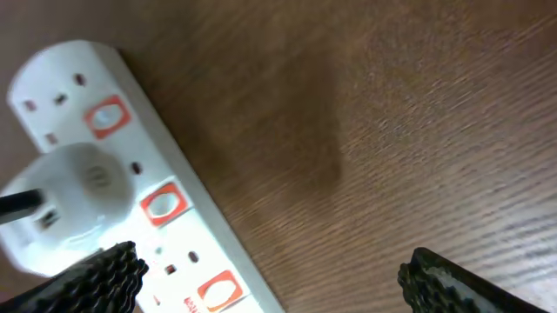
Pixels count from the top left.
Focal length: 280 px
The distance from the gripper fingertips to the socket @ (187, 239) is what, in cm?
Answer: 6.9 centimetres
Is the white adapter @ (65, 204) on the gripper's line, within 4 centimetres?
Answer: no
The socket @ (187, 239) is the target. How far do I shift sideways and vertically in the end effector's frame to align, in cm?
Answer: left by 4.6 centimetres; down by 2.9 centimetres
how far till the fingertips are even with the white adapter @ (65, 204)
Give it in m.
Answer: 0.027 metres
